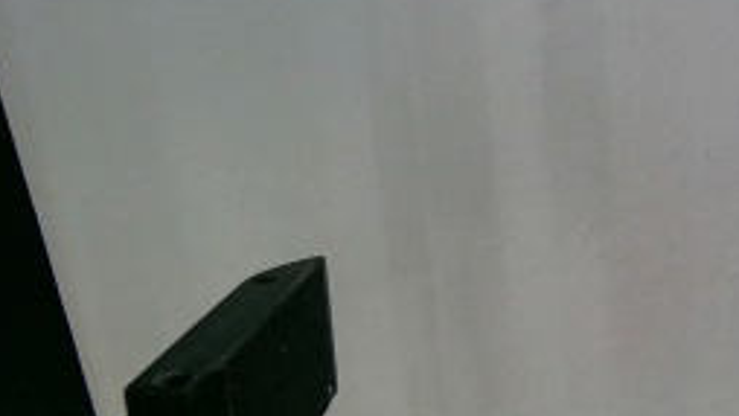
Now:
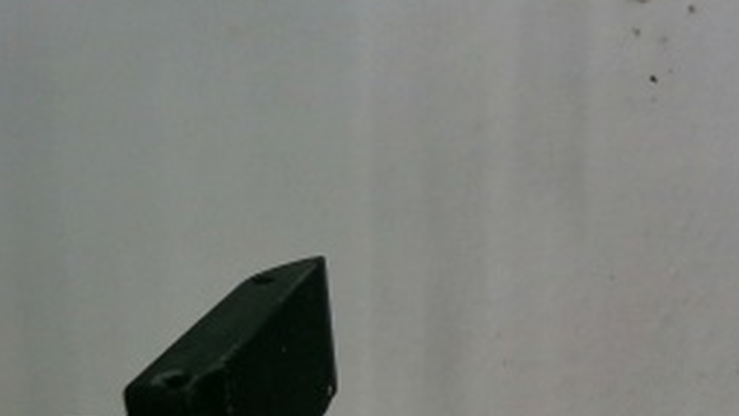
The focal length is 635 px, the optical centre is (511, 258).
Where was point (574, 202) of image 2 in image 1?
[661, 77]
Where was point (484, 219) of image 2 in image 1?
[567, 105]
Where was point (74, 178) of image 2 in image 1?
[145, 102]
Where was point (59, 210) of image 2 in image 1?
[135, 137]
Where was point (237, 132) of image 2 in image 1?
[302, 36]
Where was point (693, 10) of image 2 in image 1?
out of view
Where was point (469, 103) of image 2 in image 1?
out of view
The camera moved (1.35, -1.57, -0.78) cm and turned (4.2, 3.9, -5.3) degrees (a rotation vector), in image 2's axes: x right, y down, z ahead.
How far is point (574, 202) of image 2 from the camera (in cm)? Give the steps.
Same point in image 1: (661, 77)
Lens distortion: small
With the camera's turn undone = (661, 77) rotated by (-4.2, -3.9, 5.3) degrees = (627, 141)
Disparity in y = 141 − 202 = -61 px
Pixels from centre = 141 − 258 = -117 px
Depth = (focal length × move down − pixels from centre × move ahead) ÷ disparity = (635 × (-1.57) − (-117) × (-0.78)) ÷ (-61) = (-996.95 − 91.26) ÷ (-61) = -1088.21 ÷ (-61) = 17.8 cm
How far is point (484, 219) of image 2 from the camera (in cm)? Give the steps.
Same point in image 1: (567, 105)
Lens distortion: small
With the camera's turn undone = (567, 105) rotated by (-4.2, -3.9, 5.3) degrees = (535, 158)
Disparity in y = 158 − 219 = -61 px
Pixels from centre = 158 − 258 = -100 px
Depth = (focal length × move down − pixels from centre × move ahead) ÷ disparity = (635 × (-1.57) − (-100) × (-0.78)) ÷ (-61) = (-996.95 − 78) ÷ (-61) = -1074.95 ÷ (-61) = 17.6 cm
